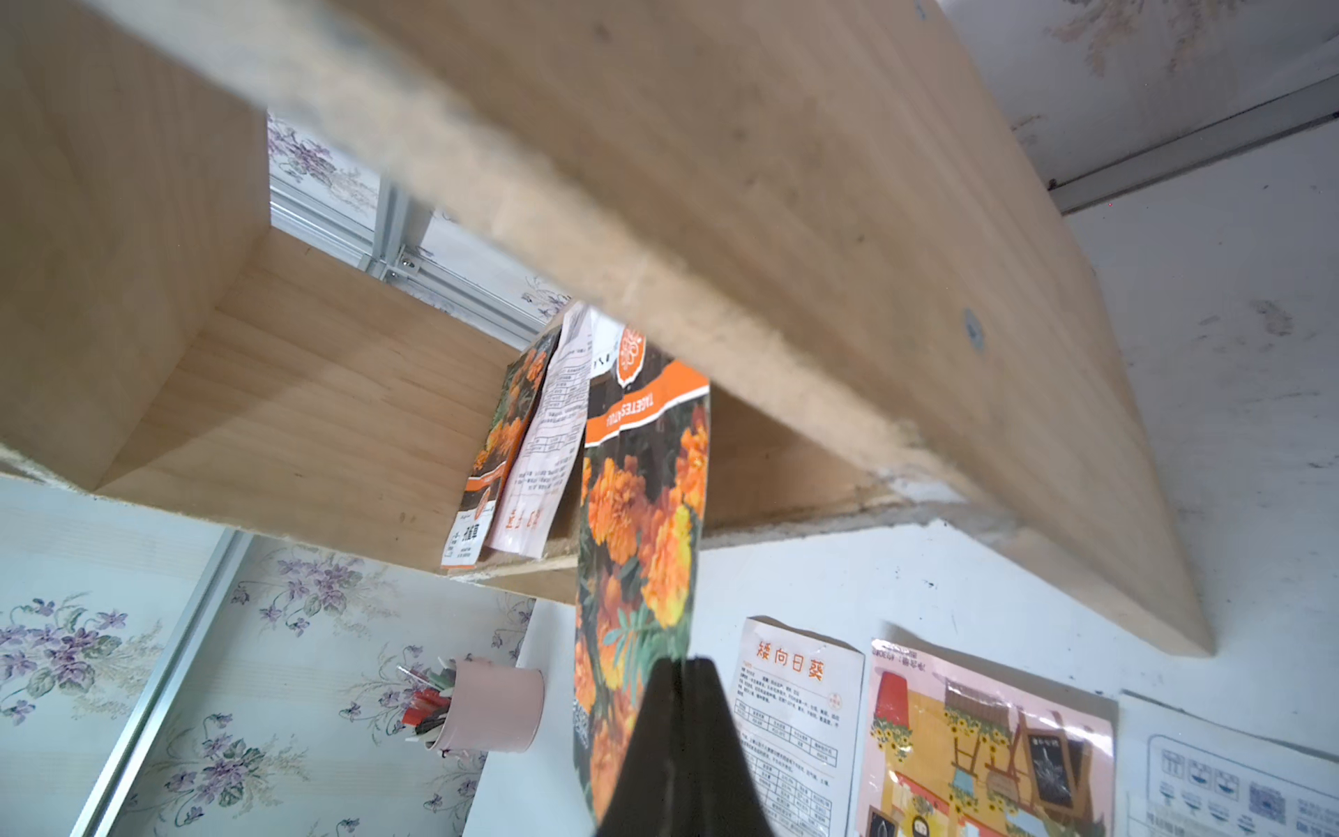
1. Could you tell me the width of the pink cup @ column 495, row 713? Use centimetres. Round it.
11 centimetres
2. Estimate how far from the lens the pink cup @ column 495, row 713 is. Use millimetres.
570 millimetres
